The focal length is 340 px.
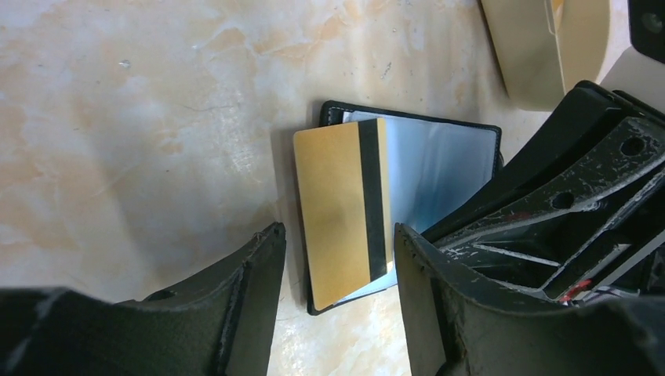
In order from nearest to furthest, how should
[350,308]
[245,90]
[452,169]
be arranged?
1. [245,90]
2. [350,308]
3. [452,169]

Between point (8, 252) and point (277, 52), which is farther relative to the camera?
point (277, 52)

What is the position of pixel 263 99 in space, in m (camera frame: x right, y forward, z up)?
(-0.030, 0.138, 0.036)

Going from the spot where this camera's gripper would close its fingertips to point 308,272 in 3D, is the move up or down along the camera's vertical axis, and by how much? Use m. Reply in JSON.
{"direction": "down", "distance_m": 0.023}

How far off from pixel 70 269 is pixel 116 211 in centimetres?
2.2

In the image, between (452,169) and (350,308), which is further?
(452,169)

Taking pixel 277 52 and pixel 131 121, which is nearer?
pixel 131 121

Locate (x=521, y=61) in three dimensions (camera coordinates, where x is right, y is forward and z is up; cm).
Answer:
(12.5, 23.0, 8.7)

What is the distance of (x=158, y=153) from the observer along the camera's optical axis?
0.117 meters

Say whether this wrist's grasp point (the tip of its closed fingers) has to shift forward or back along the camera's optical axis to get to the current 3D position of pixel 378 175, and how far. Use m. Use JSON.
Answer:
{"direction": "forward", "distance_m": 0.021}

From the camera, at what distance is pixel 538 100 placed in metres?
0.246

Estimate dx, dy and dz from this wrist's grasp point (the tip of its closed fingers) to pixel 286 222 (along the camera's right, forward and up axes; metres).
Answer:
(-0.023, 0.006, 0.004)

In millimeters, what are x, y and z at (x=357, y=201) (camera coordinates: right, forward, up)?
(10, 165, -7)

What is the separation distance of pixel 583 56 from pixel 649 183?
0.188 metres

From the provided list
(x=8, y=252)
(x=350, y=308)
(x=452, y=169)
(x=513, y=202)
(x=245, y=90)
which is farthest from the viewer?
(x=452, y=169)

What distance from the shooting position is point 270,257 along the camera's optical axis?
117mm

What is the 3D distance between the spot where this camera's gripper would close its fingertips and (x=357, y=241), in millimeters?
24

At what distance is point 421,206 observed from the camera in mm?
201

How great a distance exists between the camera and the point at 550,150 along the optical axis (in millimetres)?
162

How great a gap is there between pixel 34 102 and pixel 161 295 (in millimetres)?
70

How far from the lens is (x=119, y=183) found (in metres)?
0.111

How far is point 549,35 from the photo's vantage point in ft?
0.667

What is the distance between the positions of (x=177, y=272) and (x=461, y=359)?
4.12 inches

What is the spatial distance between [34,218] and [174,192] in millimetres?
39

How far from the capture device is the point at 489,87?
250 millimetres

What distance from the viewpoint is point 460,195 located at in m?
0.226

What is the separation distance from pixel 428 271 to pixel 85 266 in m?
0.107
